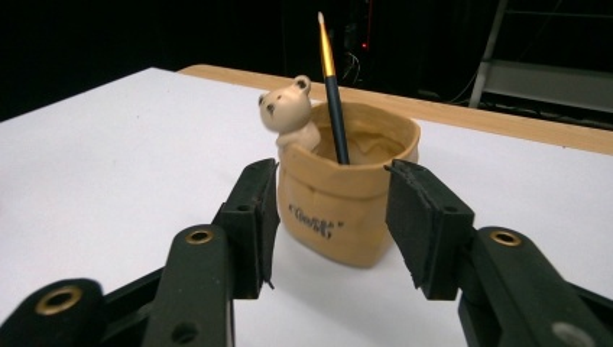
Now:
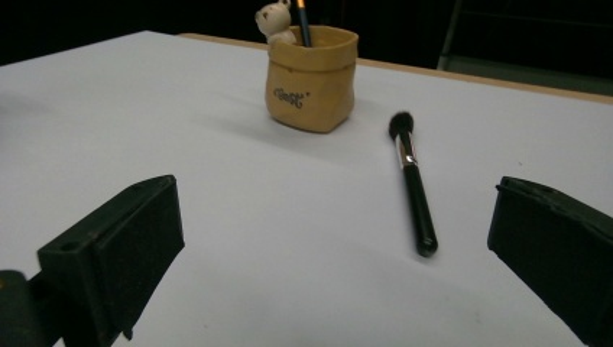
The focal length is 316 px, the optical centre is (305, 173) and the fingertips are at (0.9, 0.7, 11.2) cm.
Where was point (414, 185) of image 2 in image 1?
out of view
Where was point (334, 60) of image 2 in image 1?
[381, 181]
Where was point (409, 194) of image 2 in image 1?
out of view
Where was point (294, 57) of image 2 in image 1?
[318, 175]
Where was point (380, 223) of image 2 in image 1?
out of view
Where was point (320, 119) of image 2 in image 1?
[357, 254]
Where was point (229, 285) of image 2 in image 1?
out of view
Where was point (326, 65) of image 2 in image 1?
[368, 191]
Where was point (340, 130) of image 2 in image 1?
[387, 263]
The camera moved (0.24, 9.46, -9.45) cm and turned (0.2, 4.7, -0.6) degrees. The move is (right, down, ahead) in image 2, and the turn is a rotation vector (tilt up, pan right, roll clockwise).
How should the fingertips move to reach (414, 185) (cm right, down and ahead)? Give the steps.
In image 1: out of view, so can't triangulate
Depth by eye ≈ 20.7 cm
Right of the camera = (x - centre x) × depth / focal length = (414 - 305) × 20.7 / 316 = 7.1 cm
Down from the camera = (y - centre y) × depth / focal length = (185 - 173) × 20.7 / 316 = 0.8 cm
Offset = (right, down, depth) - fingertips = (7.1, 0.8, 20.7) - (0.9, 0.7, 11.2) = (6.2, 0.1, 9.5) cm
Between the fingers? no
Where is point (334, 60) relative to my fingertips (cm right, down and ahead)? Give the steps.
In image 1: (381, 181)
Lens distortion: small
With the camera's turn undone = (381, 181) rotated by (-0.2, -4.7, 0.6) degrees = (354, 183)
Disparity in y = 183 - 60 = 123 px
Pixels from centre = 183 - 173 = 10 px
Depth = (focal length × move down - pixels from centre × move ahead) / disparity = (316 × 9.46 - 10 × (-9.45)) / 123 = (2989.36 - (-94.5)) / 123 = 3083.86 / 123 = 25.1 cm
Right of the camera = (x - centre x) × depth / focal length = (334 - 305) × 25.1 / 316 = 2.3 cm
Down from the camera = (y - centre y) × depth / focal length = (60 - 173) × 25.1 / 316 = -9.0 cm
Offset = (right, down, depth) - fingertips = (2.3, -9.0, 25.1) - (0.9, 0.7, 11.2) = (1.4, -9.7, 13.9) cm
Between the fingers? no
